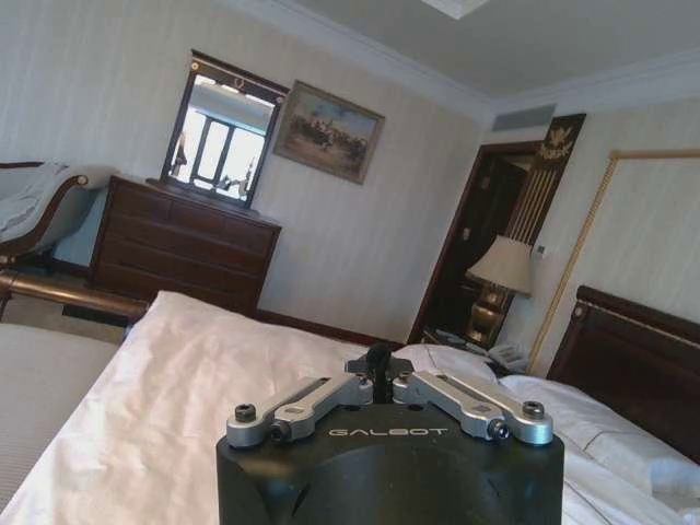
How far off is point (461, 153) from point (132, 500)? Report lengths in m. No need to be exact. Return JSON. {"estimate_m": 3.7}
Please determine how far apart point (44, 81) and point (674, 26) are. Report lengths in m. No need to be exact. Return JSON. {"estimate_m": 3.7}
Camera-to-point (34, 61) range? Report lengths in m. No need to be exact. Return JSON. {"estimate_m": 2.8}
